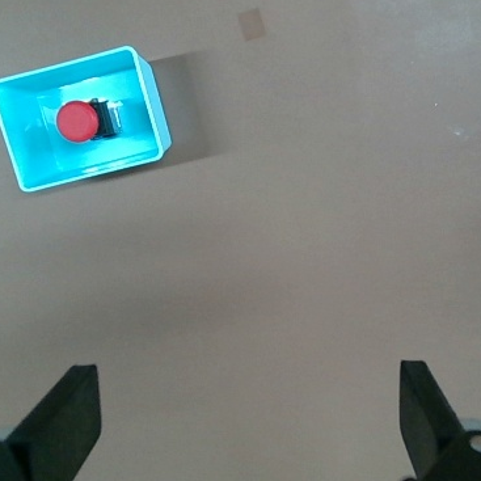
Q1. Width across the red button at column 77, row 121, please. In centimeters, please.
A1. 3.8 cm.

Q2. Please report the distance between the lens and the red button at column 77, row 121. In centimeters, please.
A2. 46.6 cm.

